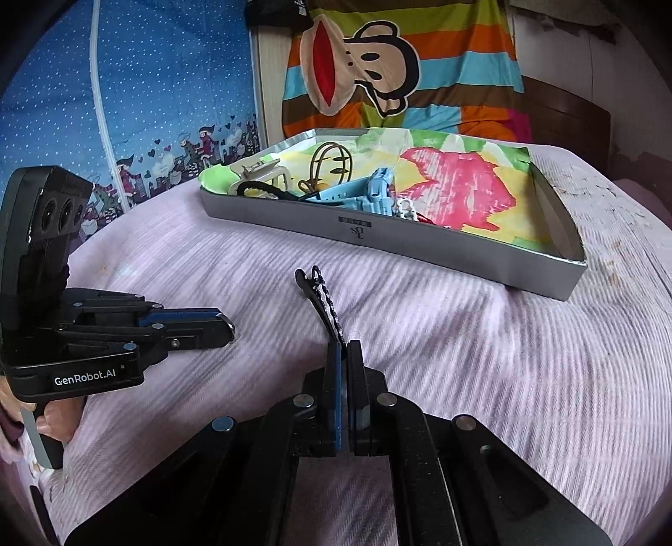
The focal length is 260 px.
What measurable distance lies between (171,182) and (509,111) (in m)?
1.551

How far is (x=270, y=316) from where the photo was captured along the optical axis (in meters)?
0.150

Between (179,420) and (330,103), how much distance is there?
54.13 inches

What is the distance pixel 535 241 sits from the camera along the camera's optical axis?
0.176 m

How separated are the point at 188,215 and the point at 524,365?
311 mm

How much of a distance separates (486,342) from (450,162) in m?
0.270

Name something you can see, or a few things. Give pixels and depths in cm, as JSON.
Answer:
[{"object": "black hair clip", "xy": [319, 300], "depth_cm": 14.4}]

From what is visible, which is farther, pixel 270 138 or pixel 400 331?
pixel 270 138

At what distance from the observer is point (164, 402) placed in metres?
0.107

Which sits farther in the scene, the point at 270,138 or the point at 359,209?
the point at 270,138

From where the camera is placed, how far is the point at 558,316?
110 millimetres

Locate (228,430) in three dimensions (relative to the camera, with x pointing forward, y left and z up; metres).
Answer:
(0.062, 0.032, -0.043)

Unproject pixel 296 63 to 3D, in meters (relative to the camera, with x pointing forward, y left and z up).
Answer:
(1.033, 0.231, 1.219)

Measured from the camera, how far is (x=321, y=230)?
0.617 feet

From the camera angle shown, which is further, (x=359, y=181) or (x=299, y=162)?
(x=299, y=162)

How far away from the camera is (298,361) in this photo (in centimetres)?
13.0

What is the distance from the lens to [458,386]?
0.313ft

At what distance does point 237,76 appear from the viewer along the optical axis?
2.633 feet
